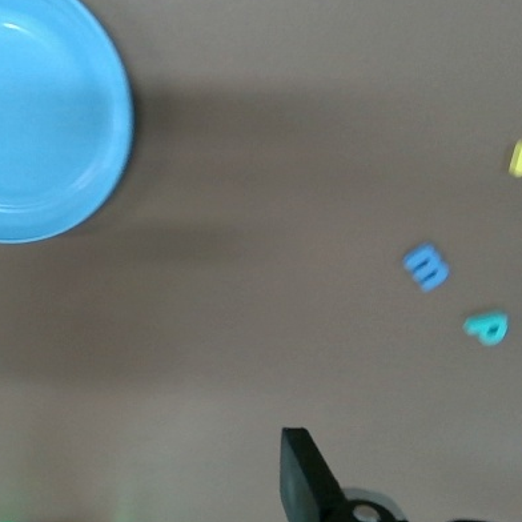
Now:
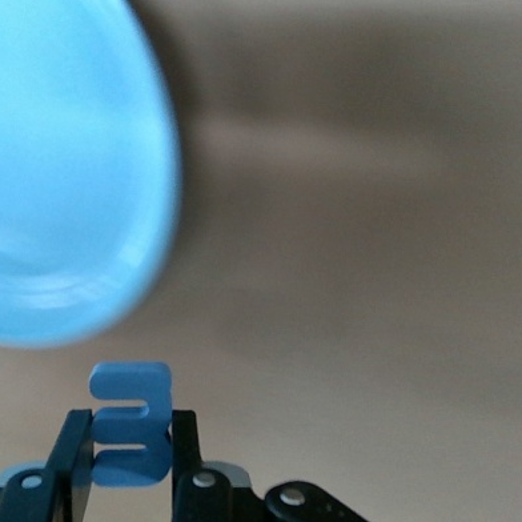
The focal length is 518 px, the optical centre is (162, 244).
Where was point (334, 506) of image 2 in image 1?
on the gripper
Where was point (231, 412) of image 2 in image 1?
[162, 265]
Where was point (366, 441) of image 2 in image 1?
[238, 264]
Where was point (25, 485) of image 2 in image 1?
on the gripper
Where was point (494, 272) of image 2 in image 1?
[280, 149]
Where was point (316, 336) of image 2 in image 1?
[203, 202]
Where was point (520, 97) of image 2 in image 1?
[273, 64]
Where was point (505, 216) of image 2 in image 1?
[278, 120]
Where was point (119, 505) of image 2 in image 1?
[92, 365]
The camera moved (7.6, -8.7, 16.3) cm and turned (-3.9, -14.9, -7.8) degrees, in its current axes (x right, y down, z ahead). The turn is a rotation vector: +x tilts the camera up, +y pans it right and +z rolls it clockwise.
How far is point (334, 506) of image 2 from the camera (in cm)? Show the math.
In image 1: it moves with the camera, so can't triangulate
Estimated depth ≈ 10.6 cm
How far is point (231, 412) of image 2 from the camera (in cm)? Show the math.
In image 1: (162, 265)
Lens distortion: small
With the camera's turn undone = (162, 265) rotated by (3.9, 14.9, 7.8) degrees = (299, 239)
Parallax in y = 239 - 412 = -173 px
Pixels from centre = 239 - 244 = -5 px
Depth = (focal length * move down - pixels from centre * move ahead) / parallax = (518 * (-8.7) - (-5) * 16.3) / (-173) = (-4506.6 - (-81.5)) / (-173) = -4425.1 / (-173) = 25.6 cm
